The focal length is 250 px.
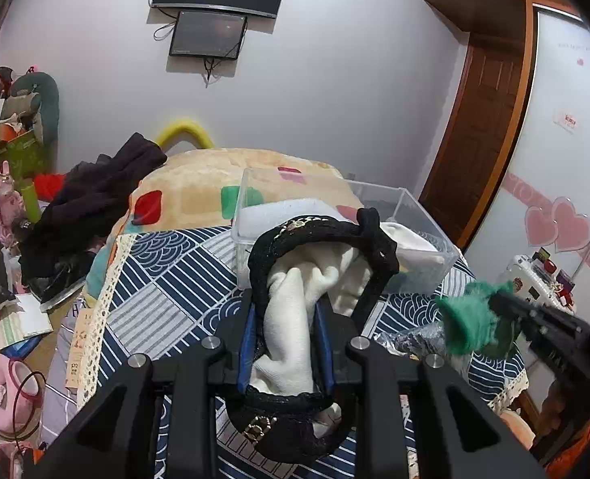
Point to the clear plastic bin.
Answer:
(424,255)

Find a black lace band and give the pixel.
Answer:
[319,231]

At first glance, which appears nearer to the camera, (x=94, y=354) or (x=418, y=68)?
(x=94, y=354)

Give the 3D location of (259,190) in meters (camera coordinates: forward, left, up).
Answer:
(0.343, 0.049, 0.069)

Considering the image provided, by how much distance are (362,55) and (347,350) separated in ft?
6.156

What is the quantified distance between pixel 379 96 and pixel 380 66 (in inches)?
9.41

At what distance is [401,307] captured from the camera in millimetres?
271

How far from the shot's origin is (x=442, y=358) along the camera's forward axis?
67 millimetres

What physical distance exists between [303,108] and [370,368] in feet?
5.502

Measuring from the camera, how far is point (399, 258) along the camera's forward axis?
0.243 meters

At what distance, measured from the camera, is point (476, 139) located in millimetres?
1548

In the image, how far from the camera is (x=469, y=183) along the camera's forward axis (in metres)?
1.675

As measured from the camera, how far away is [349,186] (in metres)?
0.359

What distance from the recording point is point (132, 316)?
200mm

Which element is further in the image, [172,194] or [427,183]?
[427,183]

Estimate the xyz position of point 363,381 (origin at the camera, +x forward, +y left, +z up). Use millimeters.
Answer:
(65, -21, -43)

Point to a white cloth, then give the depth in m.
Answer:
(290, 328), 0.094 m

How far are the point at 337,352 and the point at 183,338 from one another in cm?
17.8

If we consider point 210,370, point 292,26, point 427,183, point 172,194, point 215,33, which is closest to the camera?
point 210,370

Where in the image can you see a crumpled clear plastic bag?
(416,340)

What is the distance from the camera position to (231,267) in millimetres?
279
